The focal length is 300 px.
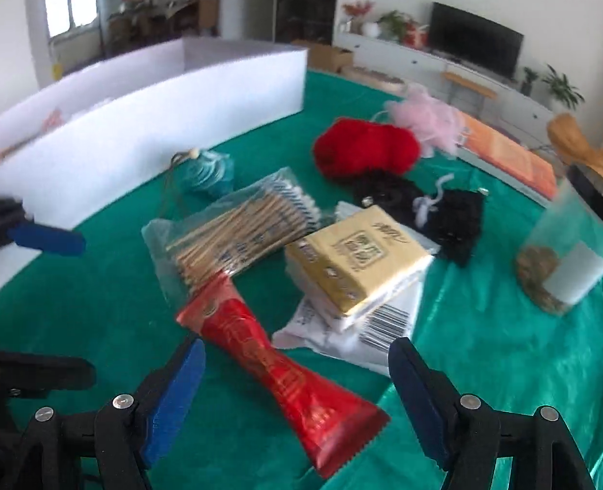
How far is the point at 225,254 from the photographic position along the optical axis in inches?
7.48

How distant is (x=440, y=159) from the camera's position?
0.36 metres

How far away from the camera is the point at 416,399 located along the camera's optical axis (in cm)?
7.9

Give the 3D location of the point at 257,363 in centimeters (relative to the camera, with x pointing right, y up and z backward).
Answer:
(-2.1, -5.6, -13.3)

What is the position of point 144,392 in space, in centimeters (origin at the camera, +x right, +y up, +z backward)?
(-4.6, -4.2, -7.0)

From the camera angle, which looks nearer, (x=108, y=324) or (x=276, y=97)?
(x=108, y=324)

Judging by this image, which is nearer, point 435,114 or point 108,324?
point 108,324

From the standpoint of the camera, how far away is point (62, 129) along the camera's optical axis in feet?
0.56

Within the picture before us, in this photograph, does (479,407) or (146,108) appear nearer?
(479,407)

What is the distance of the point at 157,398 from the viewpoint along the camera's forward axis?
0.224ft

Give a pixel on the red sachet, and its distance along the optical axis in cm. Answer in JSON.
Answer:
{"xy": [279, 367], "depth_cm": 13.1}

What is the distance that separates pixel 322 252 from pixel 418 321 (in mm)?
87

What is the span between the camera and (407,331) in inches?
6.32

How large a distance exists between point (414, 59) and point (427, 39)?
0.927 feet

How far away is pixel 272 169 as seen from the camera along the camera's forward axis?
301 millimetres

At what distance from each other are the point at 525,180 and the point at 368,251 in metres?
0.33

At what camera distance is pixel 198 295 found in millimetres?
168

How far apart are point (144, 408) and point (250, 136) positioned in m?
0.34
